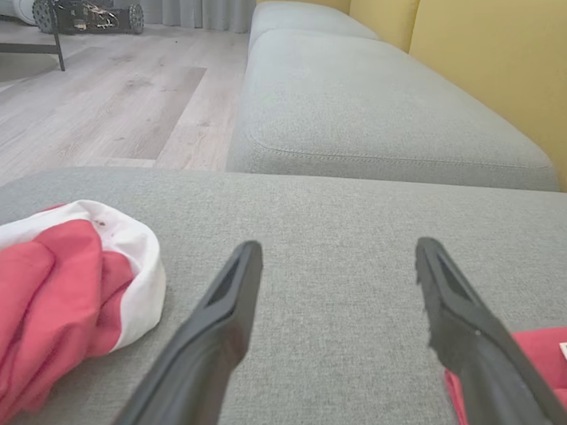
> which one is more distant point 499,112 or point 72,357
Point 499,112
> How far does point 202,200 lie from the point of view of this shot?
36.5 cm
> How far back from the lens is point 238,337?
8.3 cm
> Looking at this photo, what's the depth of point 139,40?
282.0 cm
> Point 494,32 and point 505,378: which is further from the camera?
Point 494,32
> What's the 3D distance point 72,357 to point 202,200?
20.0 cm
